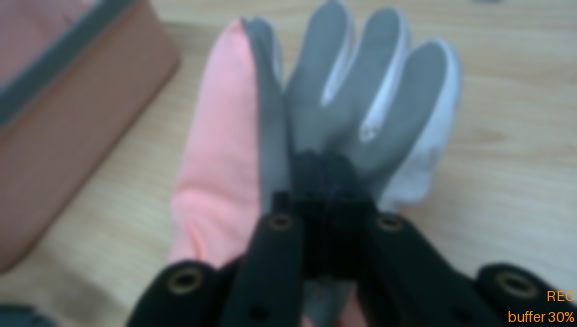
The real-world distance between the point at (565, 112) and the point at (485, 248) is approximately 10.8 centimeters.
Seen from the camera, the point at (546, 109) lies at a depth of 18.8 centimeters.
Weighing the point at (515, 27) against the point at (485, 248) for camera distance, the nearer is the point at (485, 248).
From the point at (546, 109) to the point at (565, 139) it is 2.4 centimeters.
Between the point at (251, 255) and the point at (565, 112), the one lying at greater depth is the point at (565, 112).
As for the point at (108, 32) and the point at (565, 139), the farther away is the point at (108, 32).
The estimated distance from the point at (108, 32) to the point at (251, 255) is 23.9 centimeters.
